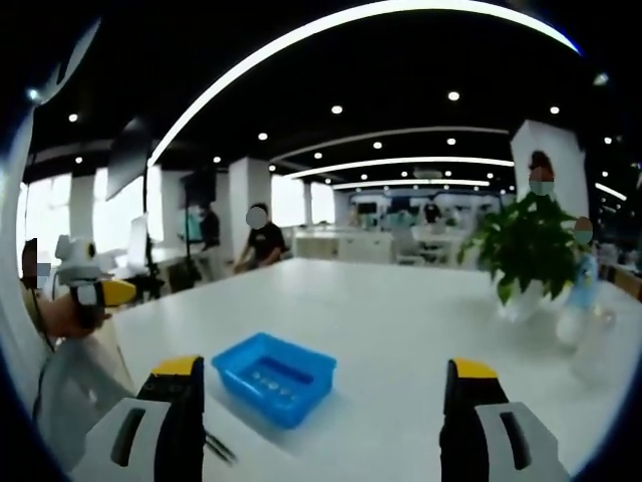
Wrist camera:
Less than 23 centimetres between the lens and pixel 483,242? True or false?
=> false
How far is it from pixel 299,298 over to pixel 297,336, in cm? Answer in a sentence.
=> From pixel 299,298 to pixel 297,336 it is 24.2 centimetres.
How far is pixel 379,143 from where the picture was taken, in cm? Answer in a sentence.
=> Relative to the camera, pixel 379,143 sits at a depth of 368.5 centimetres.
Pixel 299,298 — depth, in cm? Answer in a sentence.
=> Pixel 299,298 is at a depth of 69.6 centimetres.
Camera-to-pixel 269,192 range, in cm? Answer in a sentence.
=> Seen from the camera, pixel 269,192 lies at a depth of 389.6 centimetres.
